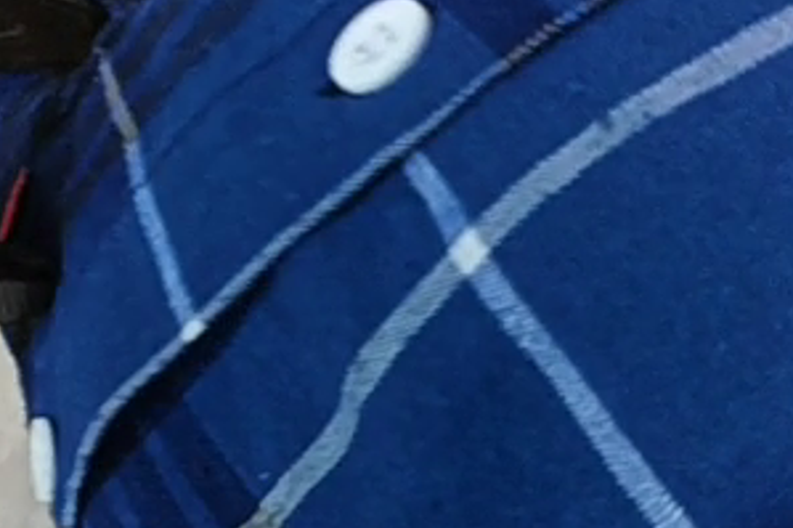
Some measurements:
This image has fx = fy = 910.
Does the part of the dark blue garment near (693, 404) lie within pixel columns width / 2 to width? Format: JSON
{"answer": "yes"}
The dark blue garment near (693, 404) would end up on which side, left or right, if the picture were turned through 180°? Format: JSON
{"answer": "left"}
